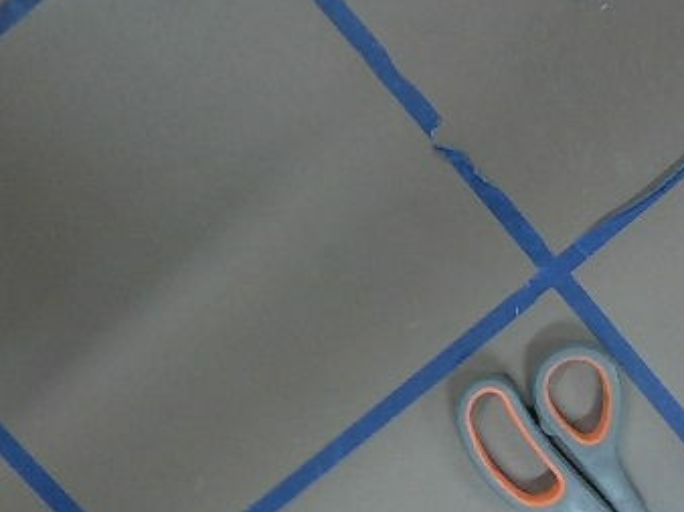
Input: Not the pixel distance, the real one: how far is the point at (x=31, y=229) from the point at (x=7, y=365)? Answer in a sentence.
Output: In the real scene, the point at (x=31, y=229) and the point at (x=7, y=365) are separated by 62 mm, point to point.
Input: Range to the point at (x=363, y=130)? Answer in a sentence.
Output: In this image, the depth of the point at (x=363, y=130) is roughly 412 mm.
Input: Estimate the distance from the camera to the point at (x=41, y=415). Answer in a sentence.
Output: The point at (x=41, y=415) has a depth from the camera of 433 mm.
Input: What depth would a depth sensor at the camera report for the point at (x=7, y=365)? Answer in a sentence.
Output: The point at (x=7, y=365) lies at roughly 430 mm from the camera.
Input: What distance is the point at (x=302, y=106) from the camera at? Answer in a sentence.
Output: The distance from the camera to the point at (x=302, y=106) is 411 mm.
